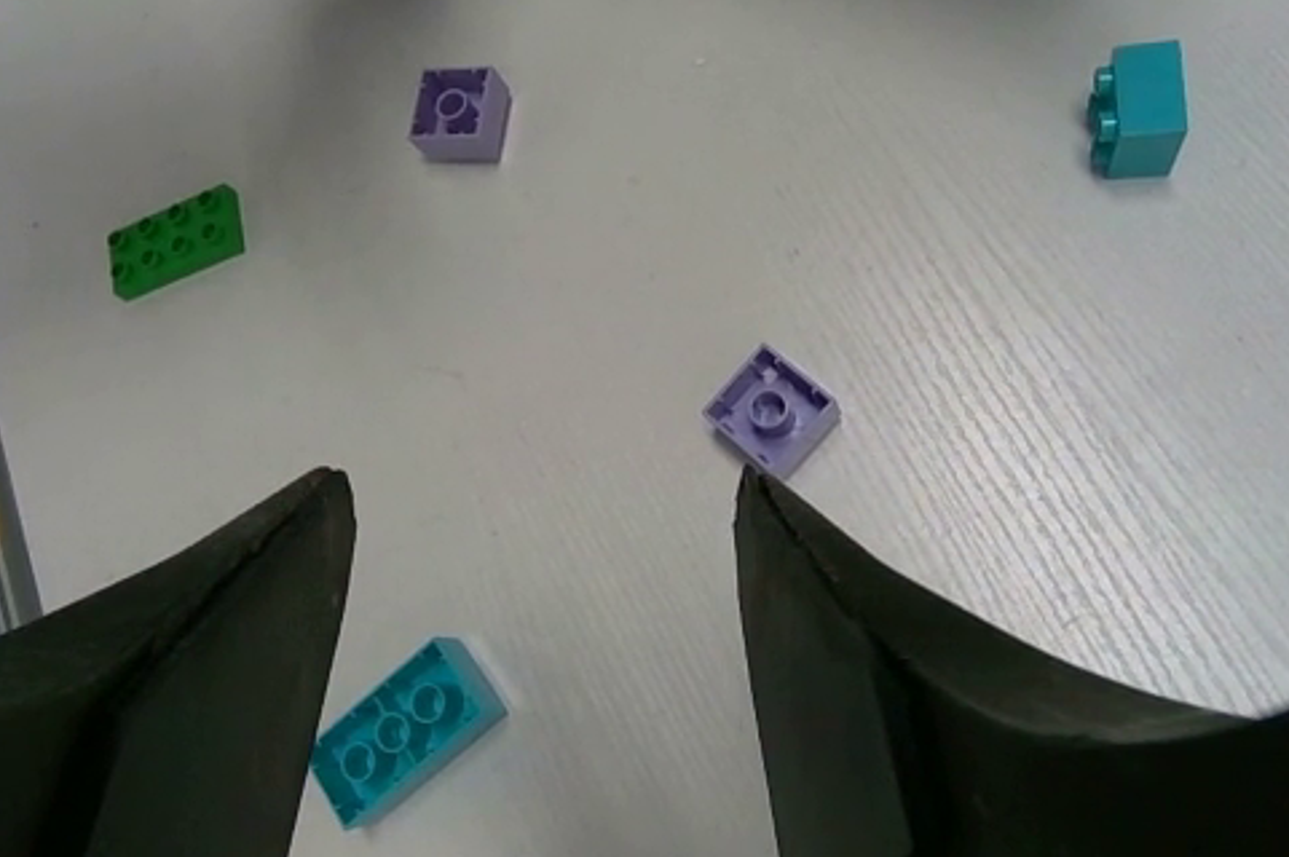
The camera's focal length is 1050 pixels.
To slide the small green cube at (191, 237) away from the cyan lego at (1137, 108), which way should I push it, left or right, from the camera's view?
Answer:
Left
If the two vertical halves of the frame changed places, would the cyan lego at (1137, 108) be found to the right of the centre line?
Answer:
No
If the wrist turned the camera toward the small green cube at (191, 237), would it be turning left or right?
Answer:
Left
